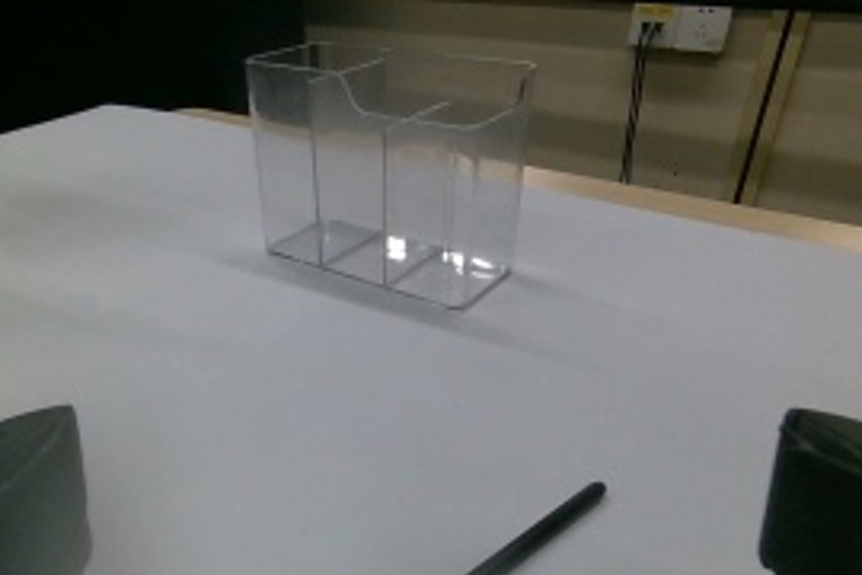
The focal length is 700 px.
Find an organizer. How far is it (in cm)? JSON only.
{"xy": [387, 126], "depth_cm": 29.8}
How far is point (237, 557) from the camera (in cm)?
20.8
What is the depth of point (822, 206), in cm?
130.2
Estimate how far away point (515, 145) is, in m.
0.31
